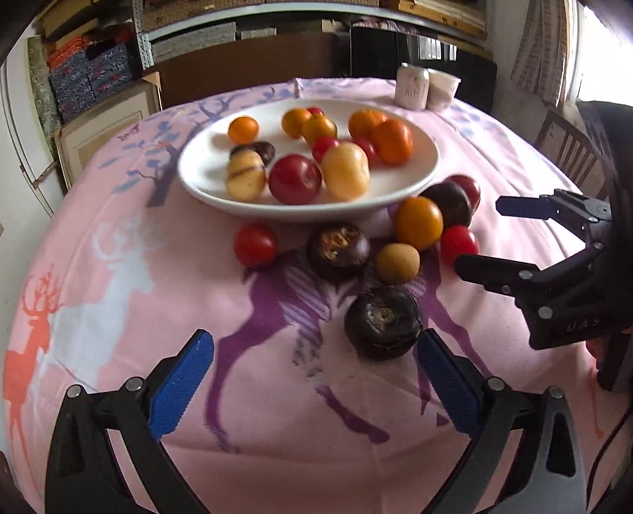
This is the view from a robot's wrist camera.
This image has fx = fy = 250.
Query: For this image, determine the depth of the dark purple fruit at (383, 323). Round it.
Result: 12 cm
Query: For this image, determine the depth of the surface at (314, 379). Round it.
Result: 12 cm
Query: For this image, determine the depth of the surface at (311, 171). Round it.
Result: 17 cm
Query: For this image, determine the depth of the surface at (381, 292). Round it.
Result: 13 cm
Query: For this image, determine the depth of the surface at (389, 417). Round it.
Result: 10 cm
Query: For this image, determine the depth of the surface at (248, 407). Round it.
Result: 11 cm
